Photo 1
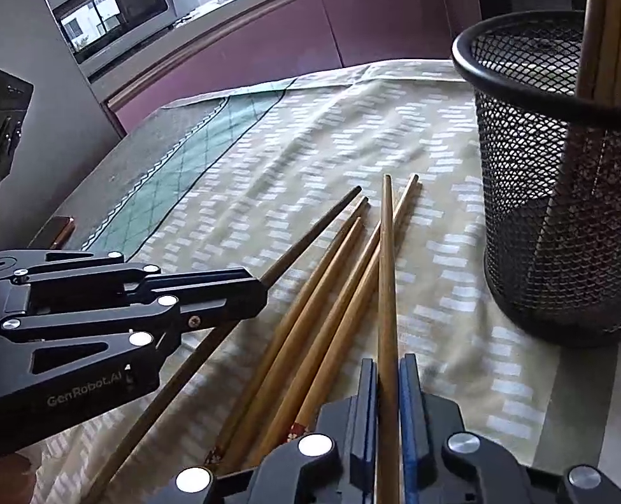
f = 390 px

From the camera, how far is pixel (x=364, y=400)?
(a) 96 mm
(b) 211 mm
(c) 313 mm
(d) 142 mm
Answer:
a
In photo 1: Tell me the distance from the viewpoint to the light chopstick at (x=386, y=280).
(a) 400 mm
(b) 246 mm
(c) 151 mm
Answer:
c
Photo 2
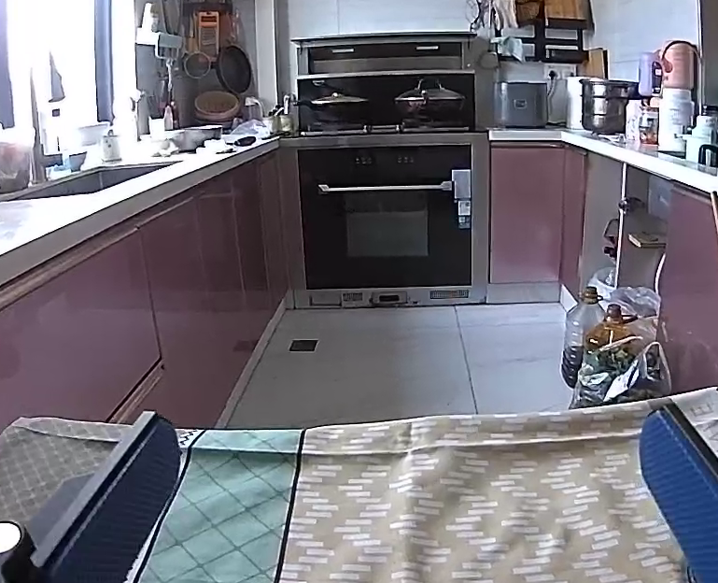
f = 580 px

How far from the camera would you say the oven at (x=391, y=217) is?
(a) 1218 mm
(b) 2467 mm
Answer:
b
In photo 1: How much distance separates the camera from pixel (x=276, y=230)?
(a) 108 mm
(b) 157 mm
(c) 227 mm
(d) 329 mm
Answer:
c
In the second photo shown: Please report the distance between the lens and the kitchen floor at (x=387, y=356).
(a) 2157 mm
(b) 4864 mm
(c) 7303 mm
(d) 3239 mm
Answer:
a
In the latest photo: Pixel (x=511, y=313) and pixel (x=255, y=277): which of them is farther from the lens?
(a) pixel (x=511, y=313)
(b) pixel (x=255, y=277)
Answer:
a
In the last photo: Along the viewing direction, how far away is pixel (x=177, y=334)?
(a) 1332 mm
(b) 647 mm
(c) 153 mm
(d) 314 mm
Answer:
a
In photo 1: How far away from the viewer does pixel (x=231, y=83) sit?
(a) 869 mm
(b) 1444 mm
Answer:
a
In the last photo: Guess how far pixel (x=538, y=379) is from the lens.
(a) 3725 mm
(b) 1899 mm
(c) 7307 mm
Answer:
b
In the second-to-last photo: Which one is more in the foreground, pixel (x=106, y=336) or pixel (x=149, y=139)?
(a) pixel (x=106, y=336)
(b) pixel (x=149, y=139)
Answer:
a
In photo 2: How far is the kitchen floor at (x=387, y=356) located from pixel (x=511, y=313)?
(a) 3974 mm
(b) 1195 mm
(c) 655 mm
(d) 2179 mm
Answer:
c
